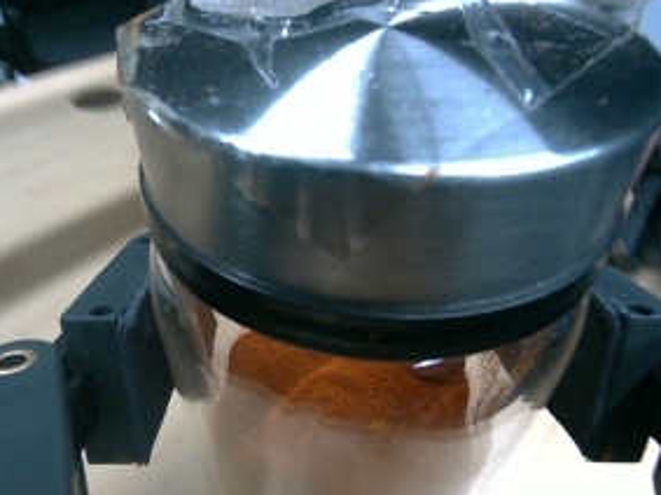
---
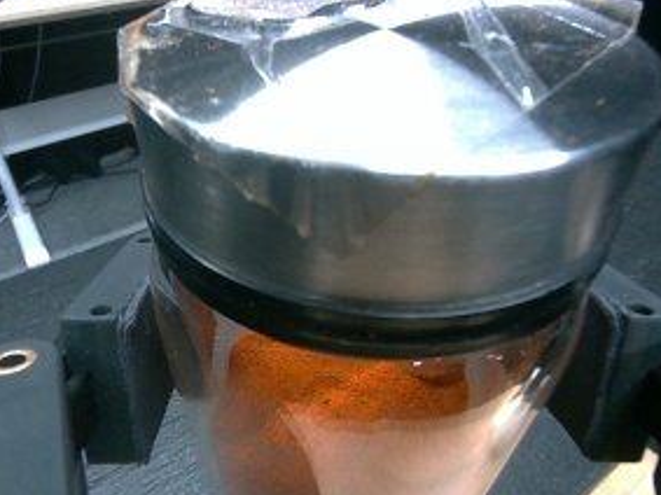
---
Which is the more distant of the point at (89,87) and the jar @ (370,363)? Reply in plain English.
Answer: Looks like the point at (89,87).
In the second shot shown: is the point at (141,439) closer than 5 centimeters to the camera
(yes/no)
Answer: no
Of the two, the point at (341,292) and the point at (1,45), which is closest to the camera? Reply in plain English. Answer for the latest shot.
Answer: The point at (341,292) is nearer.
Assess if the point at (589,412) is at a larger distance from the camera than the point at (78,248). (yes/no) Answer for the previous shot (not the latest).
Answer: no
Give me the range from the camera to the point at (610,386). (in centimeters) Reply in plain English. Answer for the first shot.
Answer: The camera is 8.1 centimeters from the point at (610,386).
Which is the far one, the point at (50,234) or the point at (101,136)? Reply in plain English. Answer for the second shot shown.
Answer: The point at (101,136) is deeper.
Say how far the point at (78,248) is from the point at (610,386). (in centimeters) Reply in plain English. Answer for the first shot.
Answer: Just about 24.7 centimeters.
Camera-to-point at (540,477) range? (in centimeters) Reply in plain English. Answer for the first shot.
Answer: Depth: 17.7 centimeters.
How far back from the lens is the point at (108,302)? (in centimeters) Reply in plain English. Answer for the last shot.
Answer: The point at (108,302) sits about 7.6 centimeters away.
